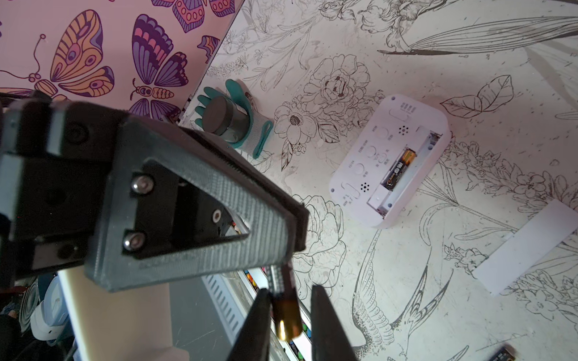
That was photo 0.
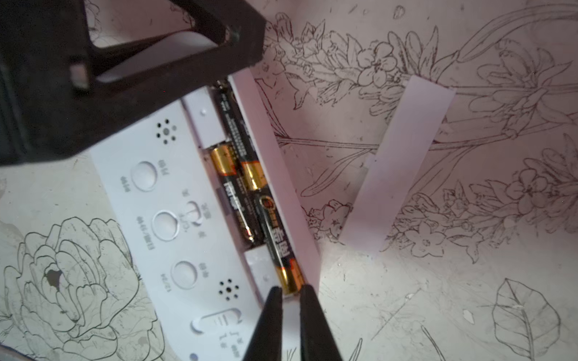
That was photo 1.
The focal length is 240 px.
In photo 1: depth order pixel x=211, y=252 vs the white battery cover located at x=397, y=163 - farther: The white battery cover located at x=397, y=163
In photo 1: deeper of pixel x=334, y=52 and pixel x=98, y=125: Pixel x=334, y=52
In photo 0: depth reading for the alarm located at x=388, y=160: 263 millimeters
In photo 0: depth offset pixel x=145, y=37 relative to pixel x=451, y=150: 280 millimeters
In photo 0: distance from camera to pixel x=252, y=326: 77 millimeters
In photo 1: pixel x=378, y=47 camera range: 127 millimeters
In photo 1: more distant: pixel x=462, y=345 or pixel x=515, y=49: Pixel x=462, y=345
